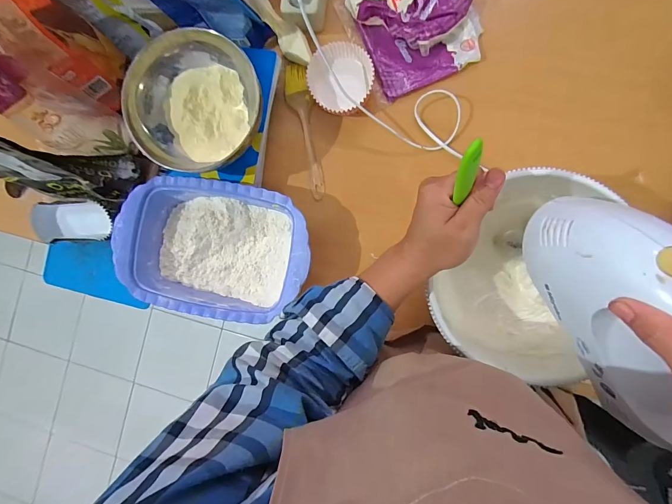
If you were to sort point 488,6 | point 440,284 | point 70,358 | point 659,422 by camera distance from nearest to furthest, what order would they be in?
1. point 659,422
2. point 440,284
3. point 488,6
4. point 70,358

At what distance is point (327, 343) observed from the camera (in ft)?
0.99

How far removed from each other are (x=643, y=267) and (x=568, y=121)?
0.36m

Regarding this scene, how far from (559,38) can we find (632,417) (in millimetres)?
491

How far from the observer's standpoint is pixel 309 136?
0.52m

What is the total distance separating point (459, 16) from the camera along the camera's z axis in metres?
0.46

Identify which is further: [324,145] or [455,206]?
[324,145]

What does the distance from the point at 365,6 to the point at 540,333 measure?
0.49 meters

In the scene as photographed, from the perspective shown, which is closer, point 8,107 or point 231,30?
point 8,107

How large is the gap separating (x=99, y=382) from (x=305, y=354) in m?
1.71

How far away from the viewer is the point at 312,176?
20.18 inches

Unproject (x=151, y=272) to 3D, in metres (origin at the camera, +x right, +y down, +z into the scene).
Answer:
(-0.271, 0.030, 0.516)

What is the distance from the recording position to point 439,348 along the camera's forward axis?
0.36 metres

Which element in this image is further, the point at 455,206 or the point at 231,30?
the point at 231,30

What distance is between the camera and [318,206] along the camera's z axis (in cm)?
51.2

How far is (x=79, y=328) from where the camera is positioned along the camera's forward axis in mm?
1427

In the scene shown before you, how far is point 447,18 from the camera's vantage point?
45.4cm

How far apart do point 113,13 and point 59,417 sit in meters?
1.69

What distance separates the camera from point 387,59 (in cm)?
49.2

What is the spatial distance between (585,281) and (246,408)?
0.27 meters

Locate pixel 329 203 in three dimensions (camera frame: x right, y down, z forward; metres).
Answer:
(-0.010, -0.072, 0.511)

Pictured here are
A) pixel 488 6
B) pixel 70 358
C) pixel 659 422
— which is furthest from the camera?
pixel 70 358

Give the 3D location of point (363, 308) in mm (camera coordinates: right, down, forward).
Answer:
(24, 50, 304)
